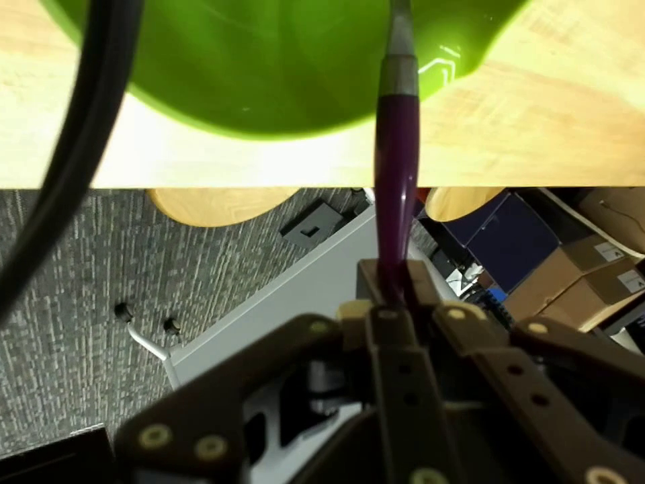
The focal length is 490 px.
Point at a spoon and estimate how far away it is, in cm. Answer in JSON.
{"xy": [398, 155], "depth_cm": 15.2}
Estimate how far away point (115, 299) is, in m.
2.062
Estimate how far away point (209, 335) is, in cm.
219.8
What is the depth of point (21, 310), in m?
1.820
